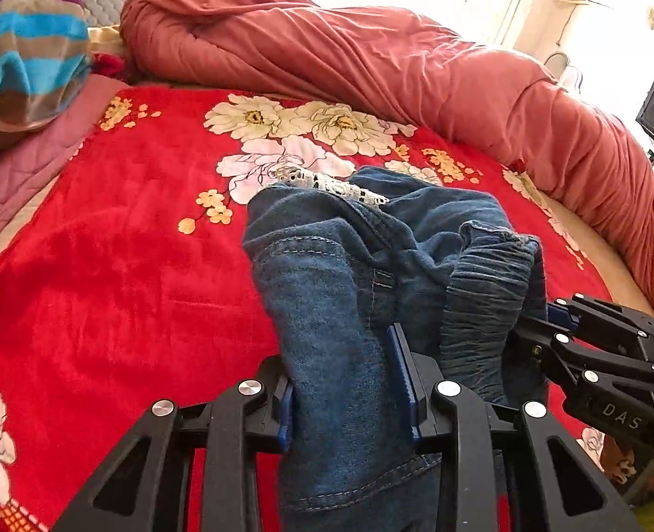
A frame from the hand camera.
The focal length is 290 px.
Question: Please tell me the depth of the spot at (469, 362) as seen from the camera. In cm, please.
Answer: 10.9

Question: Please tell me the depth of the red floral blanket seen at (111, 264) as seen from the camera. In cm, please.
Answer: 19.7

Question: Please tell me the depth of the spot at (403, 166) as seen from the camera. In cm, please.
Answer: 39.5

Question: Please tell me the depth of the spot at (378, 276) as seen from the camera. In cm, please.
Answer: 12.3

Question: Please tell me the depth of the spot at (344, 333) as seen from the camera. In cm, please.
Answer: 9.9

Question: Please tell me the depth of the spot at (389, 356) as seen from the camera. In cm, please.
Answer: 10.3

